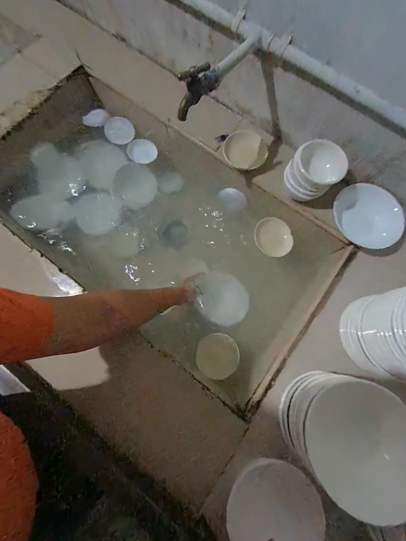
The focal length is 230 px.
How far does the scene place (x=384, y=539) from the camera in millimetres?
334

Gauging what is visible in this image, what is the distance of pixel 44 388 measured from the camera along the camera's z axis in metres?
0.43

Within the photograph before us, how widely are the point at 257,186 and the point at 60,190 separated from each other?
0.57 metres

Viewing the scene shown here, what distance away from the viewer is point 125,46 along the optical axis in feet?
2.27

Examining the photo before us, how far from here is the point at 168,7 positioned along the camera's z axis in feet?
1.80

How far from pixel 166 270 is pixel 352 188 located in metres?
0.53

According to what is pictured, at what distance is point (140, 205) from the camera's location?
2.359 feet

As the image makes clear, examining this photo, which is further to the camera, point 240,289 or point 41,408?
point 240,289

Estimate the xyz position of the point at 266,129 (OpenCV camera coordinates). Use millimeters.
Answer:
(159, -353, 564)

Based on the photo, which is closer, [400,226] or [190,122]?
[400,226]

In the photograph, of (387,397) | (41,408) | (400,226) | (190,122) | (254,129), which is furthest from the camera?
(190,122)

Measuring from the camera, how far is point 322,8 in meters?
0.39

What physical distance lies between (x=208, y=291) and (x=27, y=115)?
2.273 feet

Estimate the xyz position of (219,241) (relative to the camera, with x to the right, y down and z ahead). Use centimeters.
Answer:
(5.1, -8.8, 68.0)

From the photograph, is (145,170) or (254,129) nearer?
(254,129)

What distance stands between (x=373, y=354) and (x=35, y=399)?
60.8cm

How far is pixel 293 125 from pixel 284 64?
0.385 ft

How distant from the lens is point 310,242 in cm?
57.6

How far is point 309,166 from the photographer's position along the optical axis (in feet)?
1.58

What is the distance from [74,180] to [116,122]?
21.5 cm

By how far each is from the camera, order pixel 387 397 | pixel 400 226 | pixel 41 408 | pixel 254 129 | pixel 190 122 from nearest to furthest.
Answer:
pixel 387 397 → pixel 41 408 → pixel 400 226 → pixel 254 129 → pixel 190 122

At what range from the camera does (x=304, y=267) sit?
23.28 inches

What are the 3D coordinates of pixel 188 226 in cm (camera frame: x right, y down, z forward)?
(-4.6, -13.9, 71.7)
